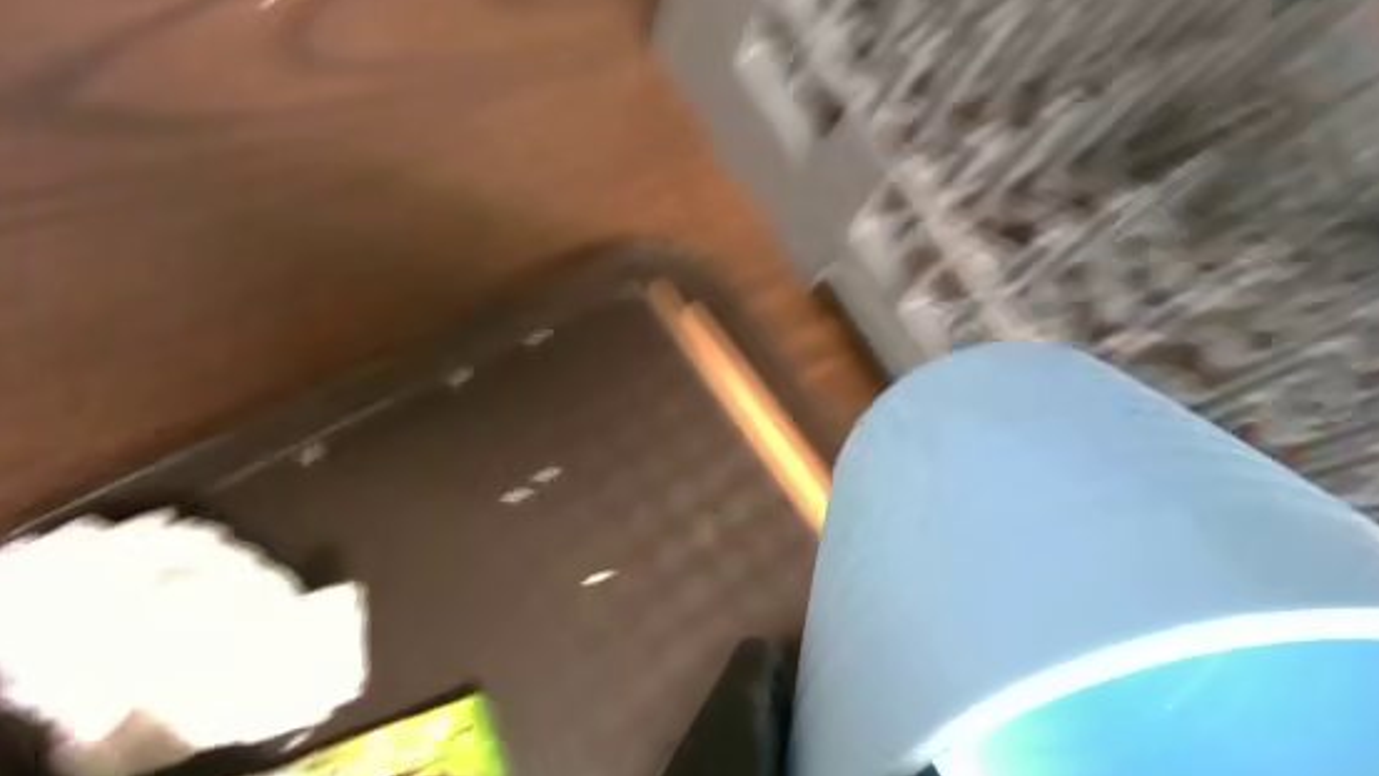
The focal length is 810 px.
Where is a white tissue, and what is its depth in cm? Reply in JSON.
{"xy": [175, 654], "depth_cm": 24.3}
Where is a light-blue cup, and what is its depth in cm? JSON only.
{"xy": [1128, 632], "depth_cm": 4.9}
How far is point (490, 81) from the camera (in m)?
0.377
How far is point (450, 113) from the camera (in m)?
0.365
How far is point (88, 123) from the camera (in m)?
0.311
